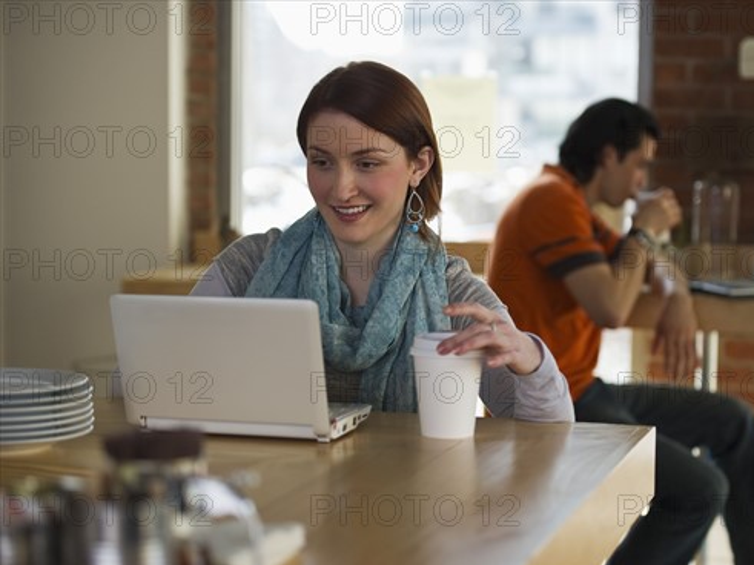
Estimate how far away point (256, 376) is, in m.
1.744
